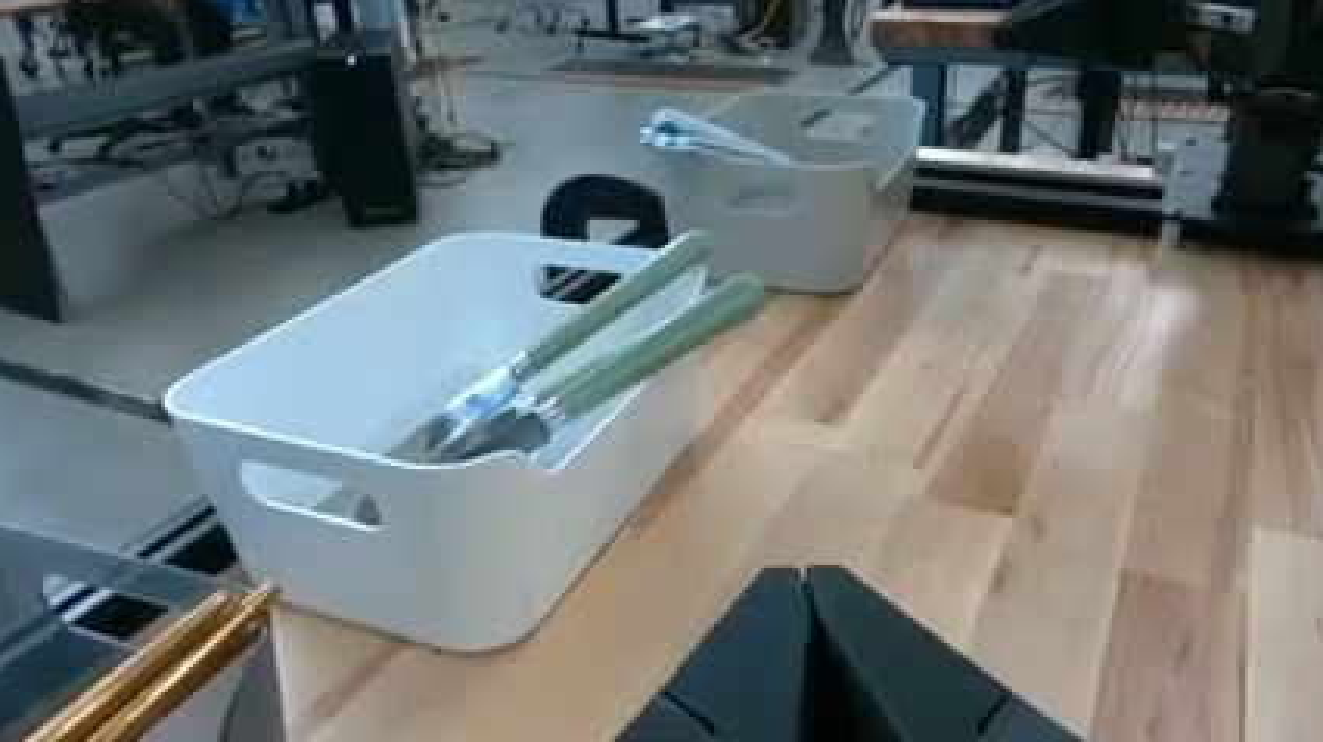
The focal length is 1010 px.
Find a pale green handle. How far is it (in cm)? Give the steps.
Pixel: (684, 256)
Edge pixels: (525, 363), (708, 236)
Apparent size = sqrt((708 - 525)^2 + (363 - 236)^2) = 223 px
True size: about 9.8 cm
Depth = focal length * true size / apparent size = 1010 * 9.8 / 223 = 44.4 cm
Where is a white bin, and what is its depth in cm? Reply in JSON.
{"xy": [448, 538], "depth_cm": 31.6}
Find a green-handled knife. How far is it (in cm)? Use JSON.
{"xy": [523, 426], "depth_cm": 40.0}
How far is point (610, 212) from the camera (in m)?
0.690
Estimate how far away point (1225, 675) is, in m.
0.327
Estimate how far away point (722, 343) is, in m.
0.565
